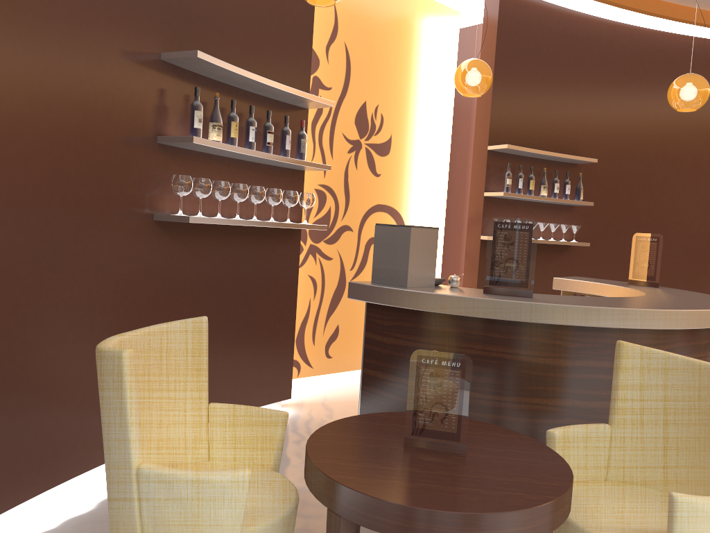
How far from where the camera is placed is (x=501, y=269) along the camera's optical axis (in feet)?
10.8

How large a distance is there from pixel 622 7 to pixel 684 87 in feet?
6.87

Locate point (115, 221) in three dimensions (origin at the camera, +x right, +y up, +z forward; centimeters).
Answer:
(-122, 23, 312)

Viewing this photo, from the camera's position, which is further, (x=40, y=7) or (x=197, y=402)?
(x=40, y=7)

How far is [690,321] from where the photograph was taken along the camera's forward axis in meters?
3.17

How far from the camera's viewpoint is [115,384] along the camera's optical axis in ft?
5.83

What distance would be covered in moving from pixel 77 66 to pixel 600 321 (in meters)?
2.75

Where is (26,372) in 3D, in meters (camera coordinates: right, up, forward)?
(-1.43, -0.46, 2.68)

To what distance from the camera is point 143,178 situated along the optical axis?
129 inches

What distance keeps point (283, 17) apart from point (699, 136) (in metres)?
5.26

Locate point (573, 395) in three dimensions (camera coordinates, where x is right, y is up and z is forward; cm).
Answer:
(110, -65, 308)

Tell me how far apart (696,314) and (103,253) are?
3.04m

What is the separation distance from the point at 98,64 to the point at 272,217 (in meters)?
1.49

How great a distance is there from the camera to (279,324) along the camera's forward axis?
4.43 metres

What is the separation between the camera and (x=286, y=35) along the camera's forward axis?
13.9 feet

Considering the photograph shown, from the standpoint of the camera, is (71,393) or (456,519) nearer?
(456,519)

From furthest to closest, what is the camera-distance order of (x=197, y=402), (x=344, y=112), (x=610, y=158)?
(x=610, y=158) → (x=344, y=112) → (x=197, y=402)

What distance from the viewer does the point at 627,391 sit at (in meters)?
2.49

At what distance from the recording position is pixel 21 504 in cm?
284

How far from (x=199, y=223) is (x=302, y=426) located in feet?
5.25

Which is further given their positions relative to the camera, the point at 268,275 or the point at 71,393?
the point at 268,275

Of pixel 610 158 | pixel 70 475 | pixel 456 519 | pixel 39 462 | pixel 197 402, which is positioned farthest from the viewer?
pixel 610 158

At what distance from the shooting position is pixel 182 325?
238 centimetres
